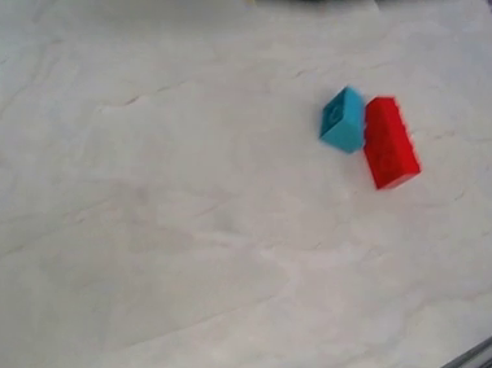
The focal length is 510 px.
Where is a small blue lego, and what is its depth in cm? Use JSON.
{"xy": [343, 117], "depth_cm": 35.8}
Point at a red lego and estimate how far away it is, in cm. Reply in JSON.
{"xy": [391, 144], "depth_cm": 37.3}
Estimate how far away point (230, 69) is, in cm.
35.9
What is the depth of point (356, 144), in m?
0.377
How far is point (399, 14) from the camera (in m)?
0.475
